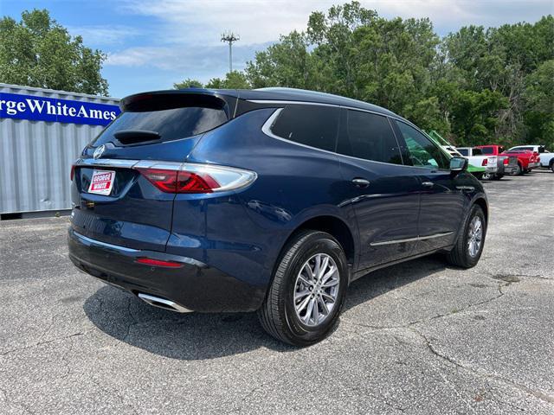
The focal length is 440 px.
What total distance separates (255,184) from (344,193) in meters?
0.88

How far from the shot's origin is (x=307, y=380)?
271 cm

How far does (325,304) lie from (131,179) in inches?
64.6

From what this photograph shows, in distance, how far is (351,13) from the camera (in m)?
40.9

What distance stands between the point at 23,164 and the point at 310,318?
27.4ft

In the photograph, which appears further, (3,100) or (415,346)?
(3,100)

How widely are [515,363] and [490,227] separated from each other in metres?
6.28

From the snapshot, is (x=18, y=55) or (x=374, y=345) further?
(x=18, y=55)

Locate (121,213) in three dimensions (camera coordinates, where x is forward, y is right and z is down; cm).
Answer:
(283, -100, 4)

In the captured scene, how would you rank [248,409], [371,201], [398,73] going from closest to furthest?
[248,409]
[371,201]
[398,73]

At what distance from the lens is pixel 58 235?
736 cm

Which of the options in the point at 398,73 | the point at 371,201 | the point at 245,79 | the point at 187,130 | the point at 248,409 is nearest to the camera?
the point at 248,409

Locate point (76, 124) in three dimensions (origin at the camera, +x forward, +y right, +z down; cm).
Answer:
(995, -452, -189)

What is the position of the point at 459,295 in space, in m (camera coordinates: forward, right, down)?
(4.41, 1.82, 0.88)

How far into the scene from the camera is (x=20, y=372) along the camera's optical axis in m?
2.76

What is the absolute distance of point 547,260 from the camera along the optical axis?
5.96 metres

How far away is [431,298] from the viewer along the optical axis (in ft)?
14.1

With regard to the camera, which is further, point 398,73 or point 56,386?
point 398,73

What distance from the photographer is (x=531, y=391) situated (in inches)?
103

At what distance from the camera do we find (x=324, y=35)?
41.2 meters

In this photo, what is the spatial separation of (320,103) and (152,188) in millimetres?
1562

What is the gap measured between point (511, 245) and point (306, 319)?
519 centimetres

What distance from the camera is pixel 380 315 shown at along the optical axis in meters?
3.81
